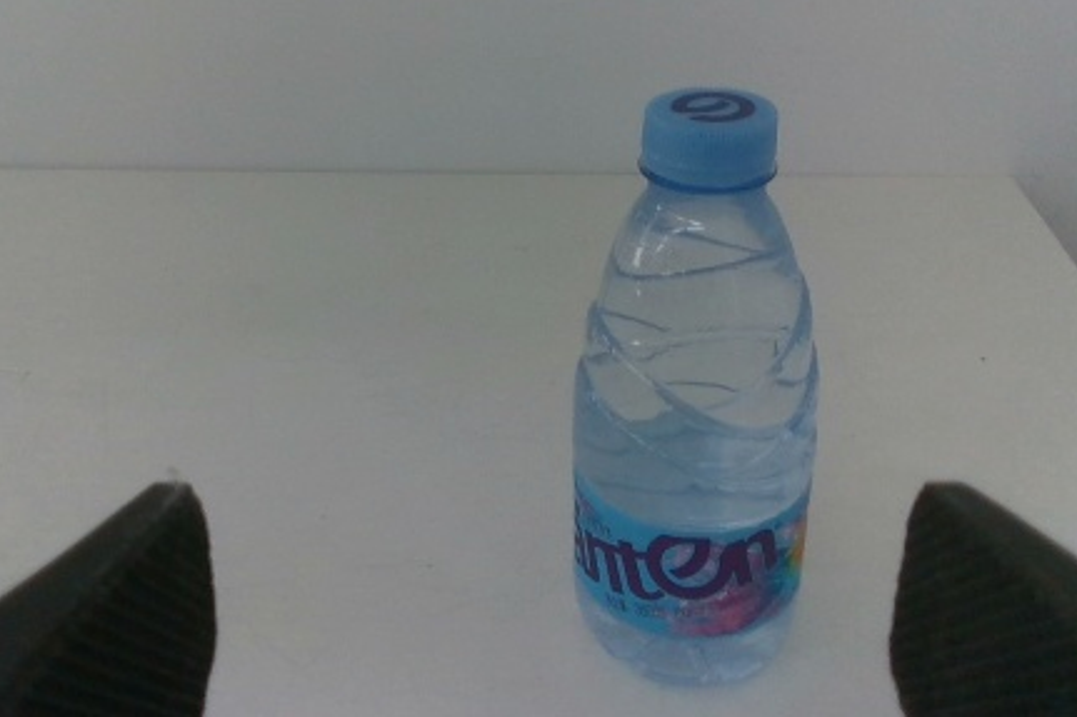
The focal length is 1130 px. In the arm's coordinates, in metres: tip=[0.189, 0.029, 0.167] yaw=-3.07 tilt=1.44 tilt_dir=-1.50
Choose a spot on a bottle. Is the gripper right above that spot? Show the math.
Bottle: pixel (698, 365)
Going straight down, the gripper lands: below the picture
Gap right in the picture ≈ 0.041 m
Gap up in the picture ≈ 0.133 m
Picture right, in the arm's axes = (cos(yaw), sin(yaw)) = (cos(-3.07), sin(-3.07)) = (-0.997, -0.072)
Picture up, in the arm's axes = (-sin(yaw), cos(yaw)) = (0.072, -0.997)
Move = gap right × picture right + gap up × picture up = 0.041 × (-0.997, -0.072) + 0.133 × (0.072, -0.997) = (-0.031, -0.136) m
Goal = tip + move = (0.189, 0.029) + (-0.031, -0.136) = (0.158, -0.107) m
Length of the move = √((-0.031)² + (-0.136)²) = 0.139 m
Lined up (within 0.02 m)? 0.139 ≥ 0.02, so no
